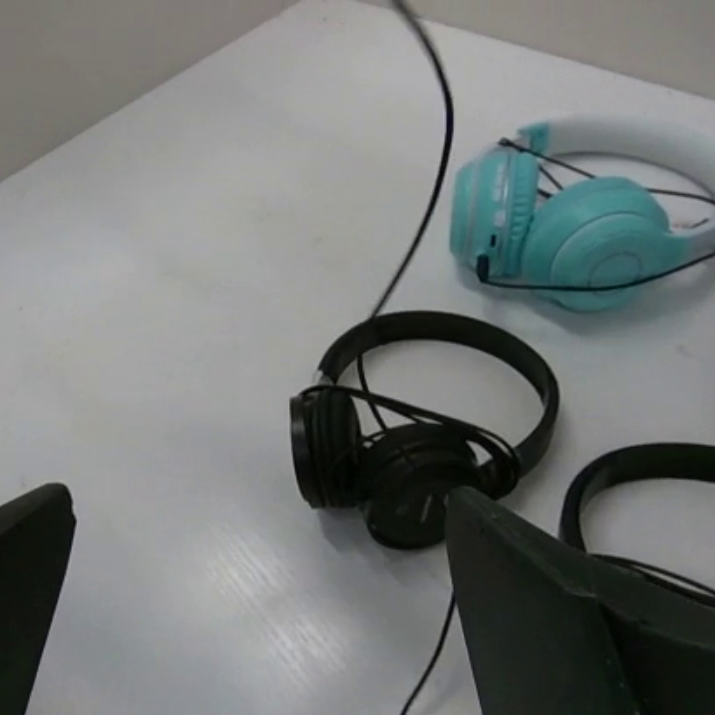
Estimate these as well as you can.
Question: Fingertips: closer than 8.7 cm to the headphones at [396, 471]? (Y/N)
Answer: N

